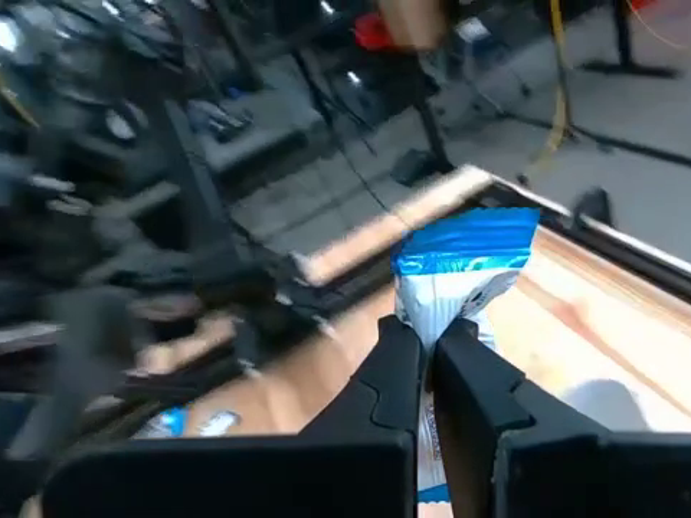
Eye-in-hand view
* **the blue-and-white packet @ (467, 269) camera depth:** 98 mm
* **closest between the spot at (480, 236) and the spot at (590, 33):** the spot at (480, 236)
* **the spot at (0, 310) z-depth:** 243 mm
